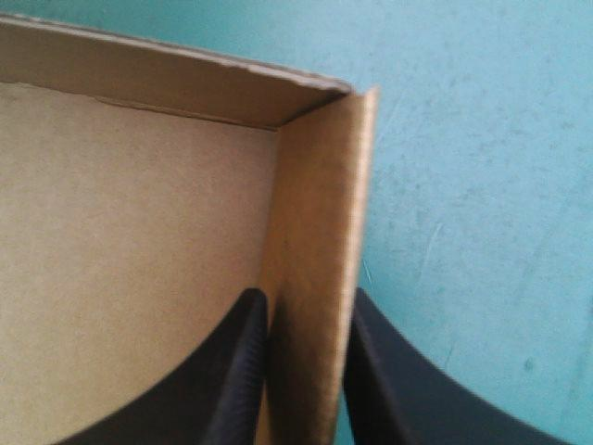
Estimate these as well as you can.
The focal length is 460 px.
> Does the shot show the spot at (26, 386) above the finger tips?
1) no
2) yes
1
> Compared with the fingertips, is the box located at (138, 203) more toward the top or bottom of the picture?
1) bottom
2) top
2
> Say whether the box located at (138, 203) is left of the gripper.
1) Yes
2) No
1
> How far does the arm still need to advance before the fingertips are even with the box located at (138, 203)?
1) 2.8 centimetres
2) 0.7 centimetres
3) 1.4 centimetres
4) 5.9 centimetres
4
